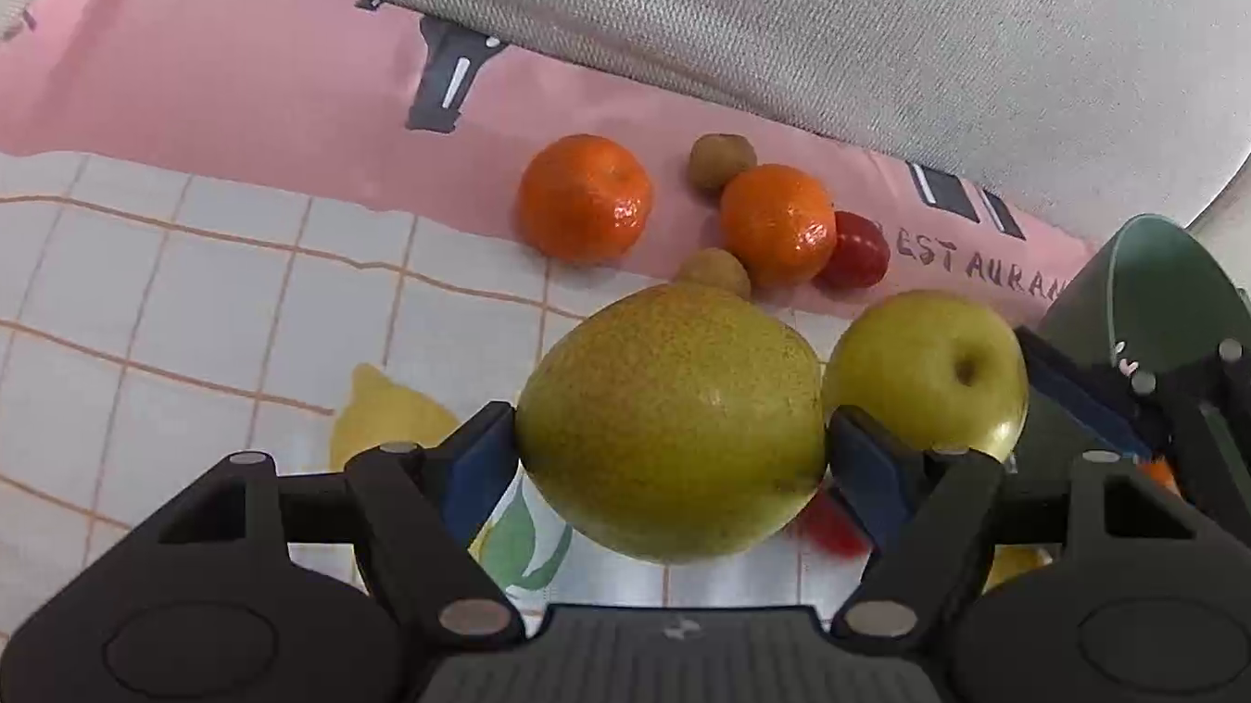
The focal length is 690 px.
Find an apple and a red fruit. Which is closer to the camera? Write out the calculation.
Apple: at (927, 370), depth ≈ 16.3 cm
Red fruit: at (854, 249), depth ≈ 26.4 cm
Comparison: 16.3 < 26.4
Closer: apple
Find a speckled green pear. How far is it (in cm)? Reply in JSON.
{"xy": [671, 422], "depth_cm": 11.4}
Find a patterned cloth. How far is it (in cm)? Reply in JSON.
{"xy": [121, 282], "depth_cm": 16.5}
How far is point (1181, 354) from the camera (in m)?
0.313
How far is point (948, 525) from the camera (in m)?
0.075
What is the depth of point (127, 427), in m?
0.148
